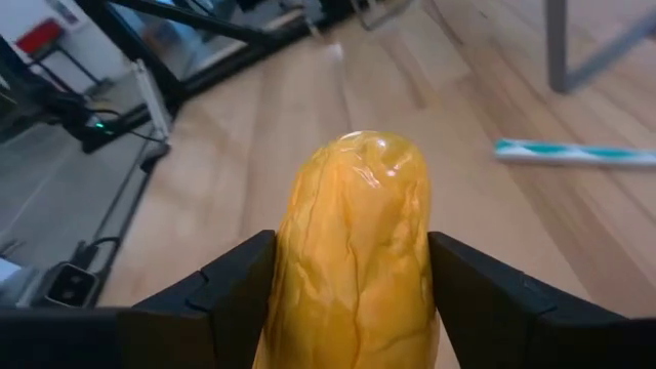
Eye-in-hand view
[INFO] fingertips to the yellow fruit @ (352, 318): 3 cm
